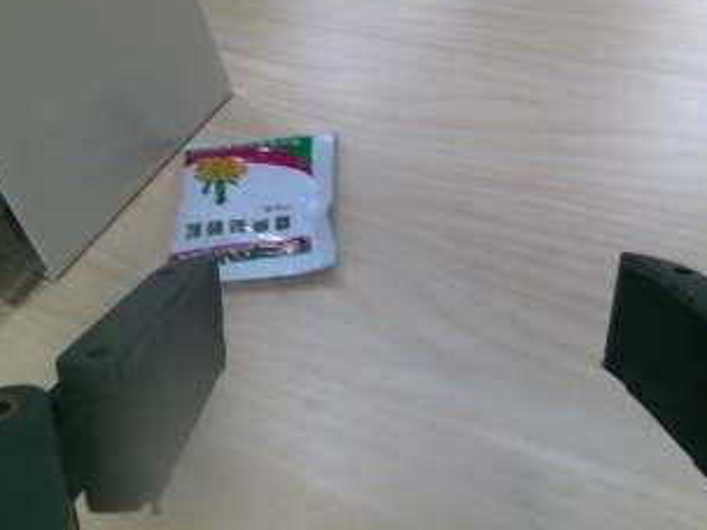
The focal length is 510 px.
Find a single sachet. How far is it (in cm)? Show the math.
Pixel: (257, 208)
Edge pixels: (180, 207), (330, 207)
Span in the image = 330 − 180 = 150 px
Physical span ≈ 6.5 cm
Distance = focal length × physical span ÷ span in the image = 510 × 6.5 ÷ 150 = 22.1 cm
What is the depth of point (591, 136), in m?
0.221
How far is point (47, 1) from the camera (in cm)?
16.8
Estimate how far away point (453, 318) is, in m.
0.178
